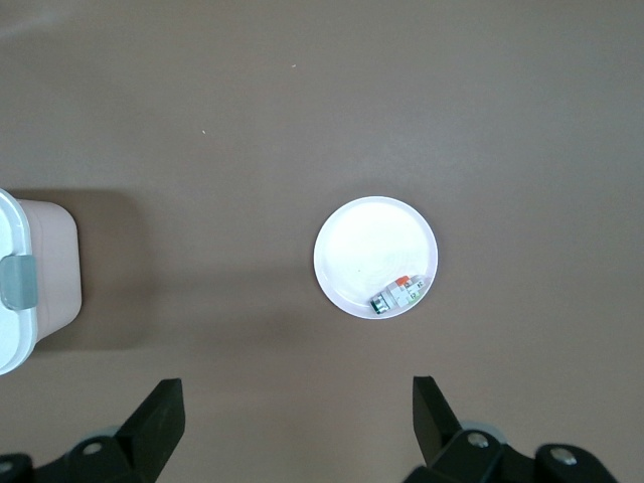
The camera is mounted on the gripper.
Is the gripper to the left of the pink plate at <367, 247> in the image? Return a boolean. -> True
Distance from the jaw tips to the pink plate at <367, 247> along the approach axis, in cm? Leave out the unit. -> 43.6
